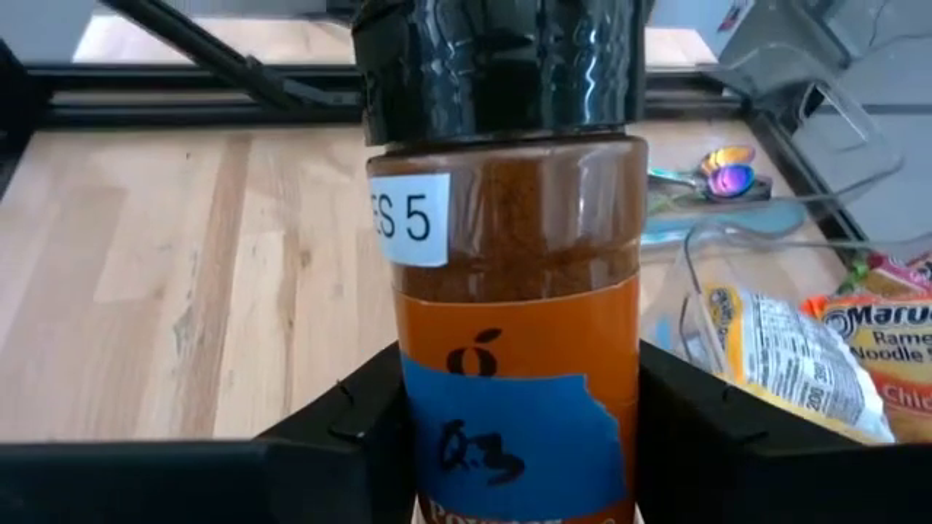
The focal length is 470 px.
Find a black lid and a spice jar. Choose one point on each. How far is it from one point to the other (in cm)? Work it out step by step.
Black lid: pixel (501, 73), depth ≈ 6.0 cm
Spice jar: pixel (508, 304), depth ≈ 6.5 cm
Difference across the image ≈ 3.0 cm
Depth difference = 6.5 − 6.0 = 0.5 cm
Total distance = √(difference across the image² + depth difference²) = √(3.0² + 0.5²) = 3.0 cm
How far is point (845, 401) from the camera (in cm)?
23.8
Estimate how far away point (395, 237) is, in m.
0.070
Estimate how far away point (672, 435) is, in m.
0.072
